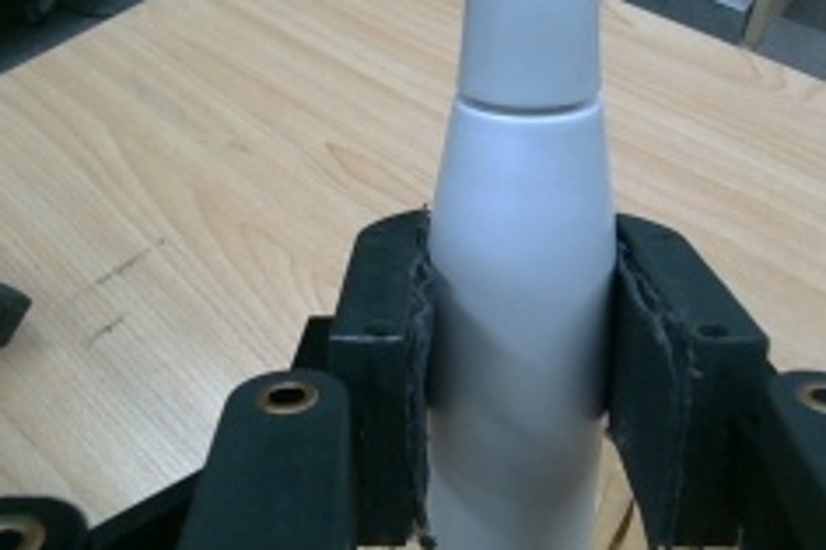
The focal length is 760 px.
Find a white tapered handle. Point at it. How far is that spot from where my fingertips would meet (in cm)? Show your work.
Where the fingertips would meet: at (510, 271), depth ≈ 11.2 cm
White tapered handle: at (526, 159), depth ≈ 8.0 cm
Forward = object depth - fingertip depth = 8.0 - 11.2 = -3.2 cm
Right of the fingertips ≈ -0.1 cm
Down from the fingertips ≈ -1.4 cm
Straight-line distance = sqrt(forward^2 + right^2 + down^2) = sqrt((-3.2)^2 + (-0.1)^2 + (-1.4)^2) = 3.5 cm
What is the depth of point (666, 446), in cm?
7.6
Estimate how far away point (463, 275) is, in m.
0.09
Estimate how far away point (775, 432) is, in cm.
6.7
